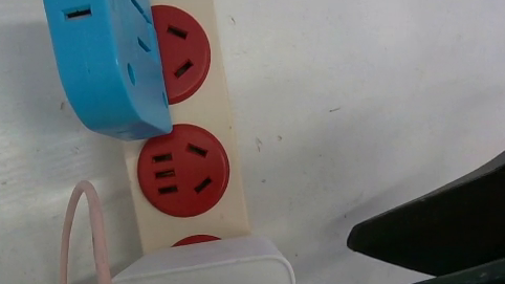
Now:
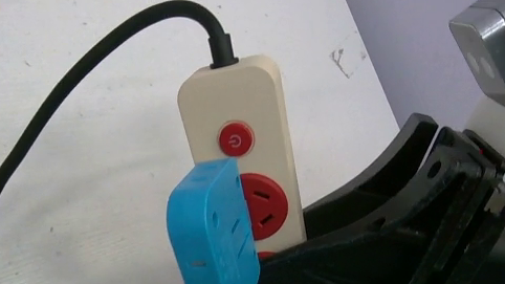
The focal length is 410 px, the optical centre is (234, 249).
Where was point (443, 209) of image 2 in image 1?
moved
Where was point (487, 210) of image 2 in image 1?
moved
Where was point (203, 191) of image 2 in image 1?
moved
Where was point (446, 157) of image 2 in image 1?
moved
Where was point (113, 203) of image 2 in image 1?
hidden
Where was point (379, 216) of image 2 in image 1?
moved
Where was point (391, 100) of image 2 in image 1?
out of view
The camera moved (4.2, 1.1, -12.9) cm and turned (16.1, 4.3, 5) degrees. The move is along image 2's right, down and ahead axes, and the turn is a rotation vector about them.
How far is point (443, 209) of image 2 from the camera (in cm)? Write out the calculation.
Same point in image 1: it moved, so can't triangulate
Depth ≈ 16.6 cm
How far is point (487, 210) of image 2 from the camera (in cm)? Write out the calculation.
Same point in image 1: it moved, so can't triangulate
Depth ≈ 16.0 cm
